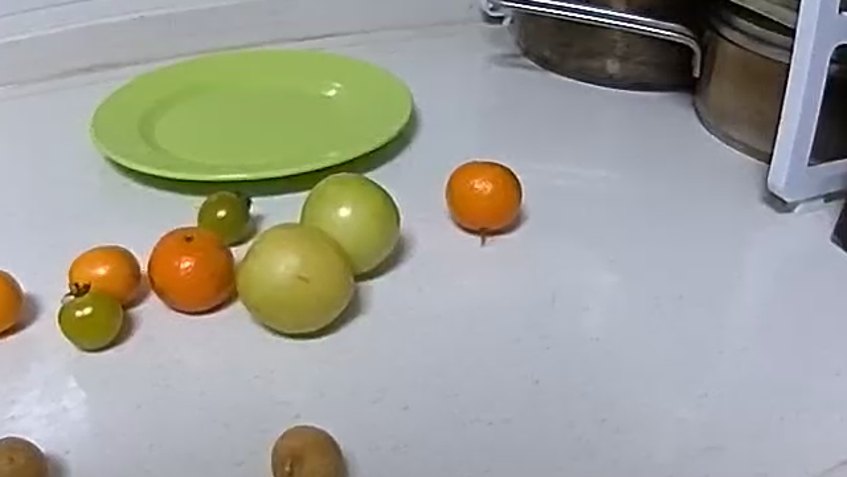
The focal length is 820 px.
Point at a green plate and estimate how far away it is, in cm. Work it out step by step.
Location: (246, 111)
Edge pixels: (90, 129), (412, 102)
Span in the image = sqrt((412 - 90)^2 + (129 - 102)^2) = 323 px
True span ≈ 22.1 cm
Distance from the camera = focal length * true span / span in the image = 820 * 22.1 / 323 = 56.1 cm
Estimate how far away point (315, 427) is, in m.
0.29
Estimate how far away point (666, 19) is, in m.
0.58
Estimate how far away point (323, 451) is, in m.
0.28
